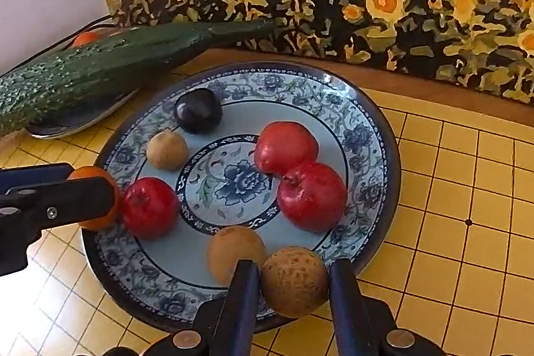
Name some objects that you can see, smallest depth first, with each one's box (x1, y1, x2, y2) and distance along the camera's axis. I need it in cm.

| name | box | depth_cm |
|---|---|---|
| round tan fruit | [261, 247, 328, 318] | 11.2 |
| round tan fruit | [207, 226, 267, 286] | 14.8 |
| red tomato | [277, 161, 347, 233] | 15.2 |
| blue floral plate | [83, 62, 400, 331] | 16.1 |
| red tomato | [120, 177, 179, 239] | 16.3 |
| red tomato | [254, 121, 319, 176] | 17.2 |
| round tan fruit | [146, 130, 189, 171] | 19.2 |
| dark purple fruit | [174, 88, 222, 134] | 20.6 |

